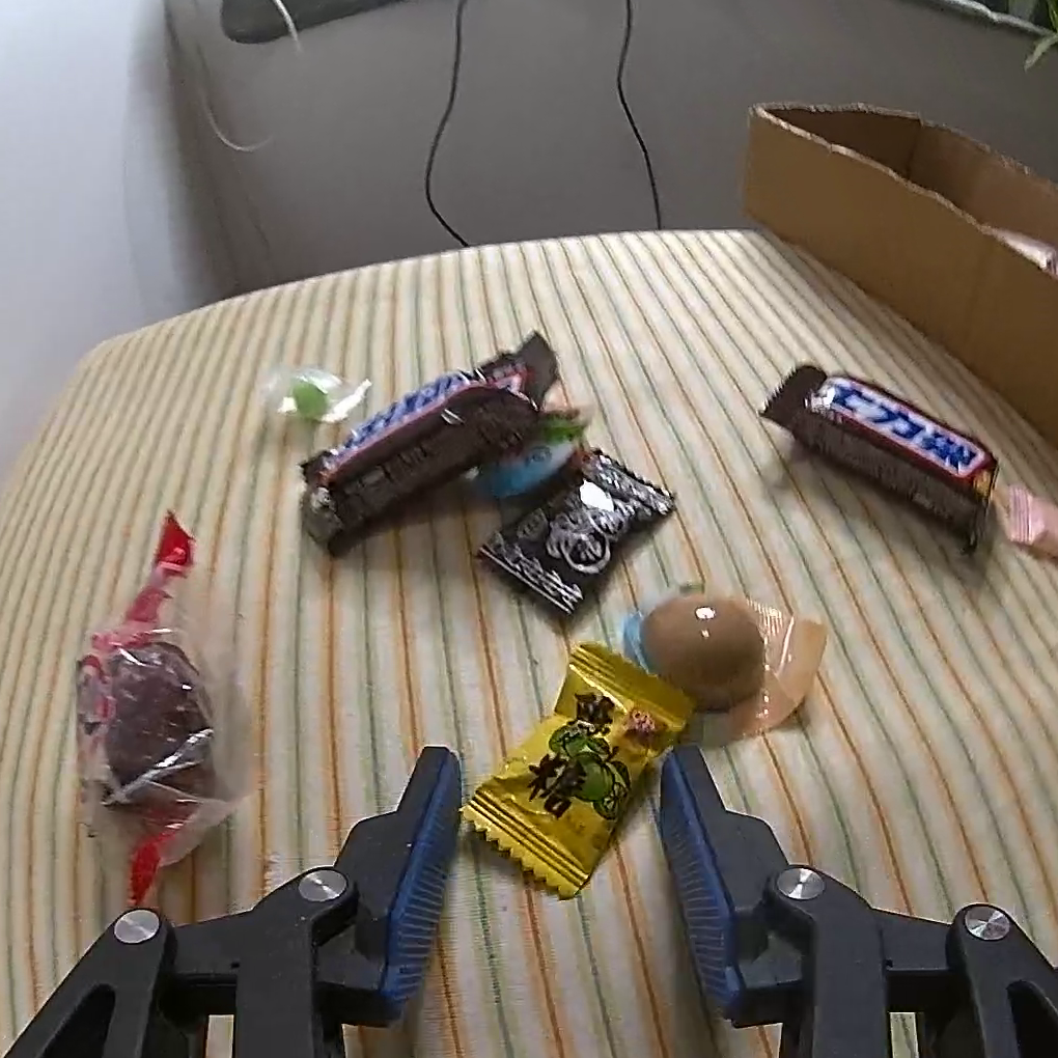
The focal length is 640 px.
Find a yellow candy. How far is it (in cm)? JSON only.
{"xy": [559, 792], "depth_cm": 11.7}
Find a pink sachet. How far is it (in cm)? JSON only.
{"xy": [1031, 522], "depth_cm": 16.0}
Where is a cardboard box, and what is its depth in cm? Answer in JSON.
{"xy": [893, 198], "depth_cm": 19.1}
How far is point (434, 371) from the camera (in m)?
0.203
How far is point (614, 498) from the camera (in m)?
0.162
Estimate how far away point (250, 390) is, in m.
0.203
